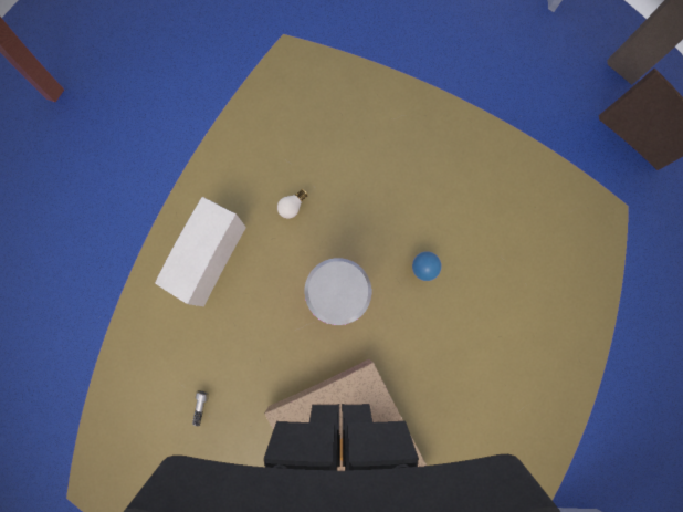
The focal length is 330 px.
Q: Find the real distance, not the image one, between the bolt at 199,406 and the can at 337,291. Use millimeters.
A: 258 millimetres
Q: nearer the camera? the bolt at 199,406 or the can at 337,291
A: the can
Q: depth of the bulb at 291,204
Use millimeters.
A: 425 millimetres
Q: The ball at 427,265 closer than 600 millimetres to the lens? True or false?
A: true
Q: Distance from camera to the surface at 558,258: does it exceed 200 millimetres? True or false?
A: true
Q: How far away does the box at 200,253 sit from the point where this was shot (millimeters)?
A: 373 millimetres
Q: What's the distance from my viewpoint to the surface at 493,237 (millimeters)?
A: 466 millimetres
